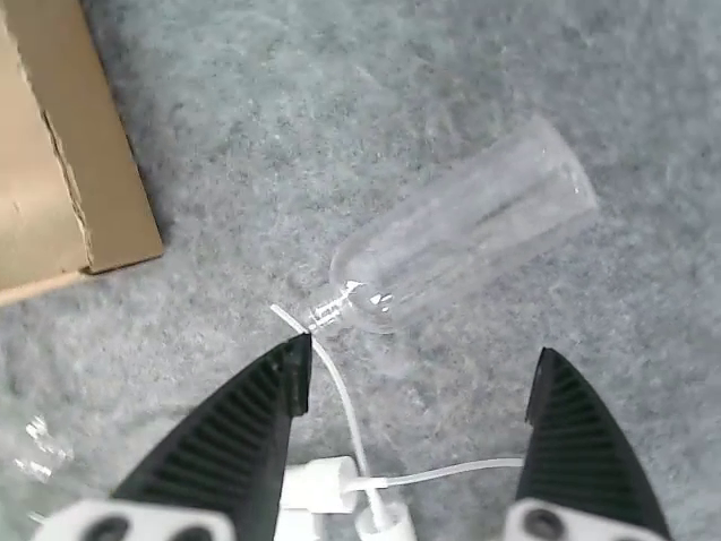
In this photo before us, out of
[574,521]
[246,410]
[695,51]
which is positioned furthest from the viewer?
[695,51]

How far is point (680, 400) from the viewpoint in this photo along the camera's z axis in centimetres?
20.9

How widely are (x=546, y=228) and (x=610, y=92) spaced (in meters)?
0.057

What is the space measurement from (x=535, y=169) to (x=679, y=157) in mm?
54

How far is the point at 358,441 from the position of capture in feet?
0.771

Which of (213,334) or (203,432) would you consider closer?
(203,432)

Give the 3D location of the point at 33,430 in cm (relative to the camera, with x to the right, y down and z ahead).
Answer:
(-16.9, 8.3, 26.7)

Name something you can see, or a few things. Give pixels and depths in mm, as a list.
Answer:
- spray tops (328, 486): 220 mm

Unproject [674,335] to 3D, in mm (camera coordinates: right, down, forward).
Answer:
(128, 27, 206)

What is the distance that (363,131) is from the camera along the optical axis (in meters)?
0.214

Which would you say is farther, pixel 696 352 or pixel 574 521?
pixel 696 352

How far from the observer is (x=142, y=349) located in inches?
9.78

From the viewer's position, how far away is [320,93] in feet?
0.704

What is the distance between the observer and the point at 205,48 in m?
0.220

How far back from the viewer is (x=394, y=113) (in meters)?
0.211

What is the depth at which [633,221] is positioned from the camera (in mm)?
202

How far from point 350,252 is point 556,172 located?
91 mm

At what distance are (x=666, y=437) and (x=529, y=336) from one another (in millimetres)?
71
